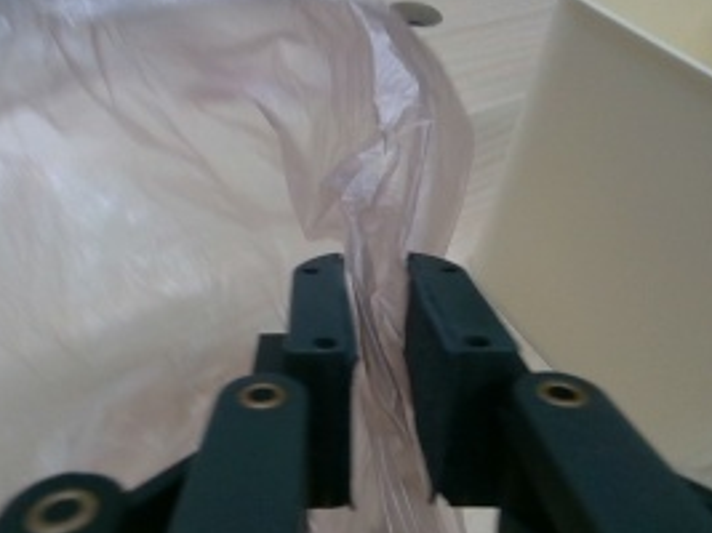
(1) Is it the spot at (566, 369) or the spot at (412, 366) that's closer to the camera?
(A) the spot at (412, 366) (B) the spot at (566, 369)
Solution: (A)
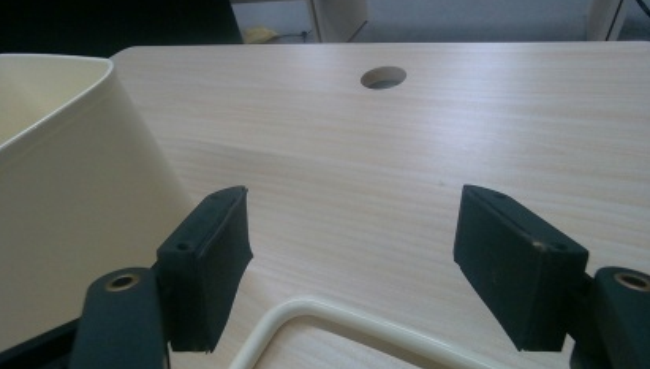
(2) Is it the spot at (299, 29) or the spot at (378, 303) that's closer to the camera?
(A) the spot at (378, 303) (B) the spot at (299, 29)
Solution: (A)
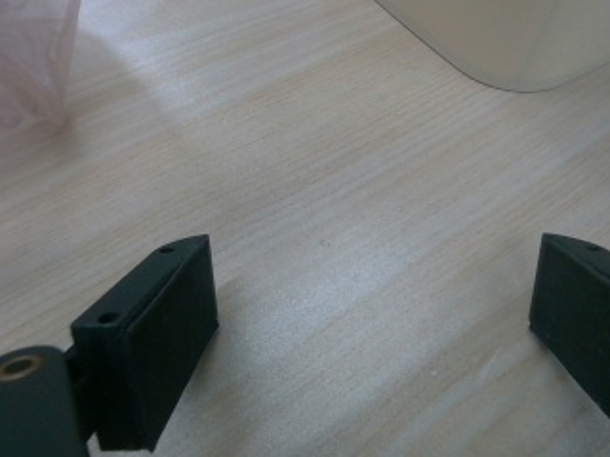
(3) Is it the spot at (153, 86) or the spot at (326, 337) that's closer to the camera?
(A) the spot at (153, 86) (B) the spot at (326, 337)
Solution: (B)
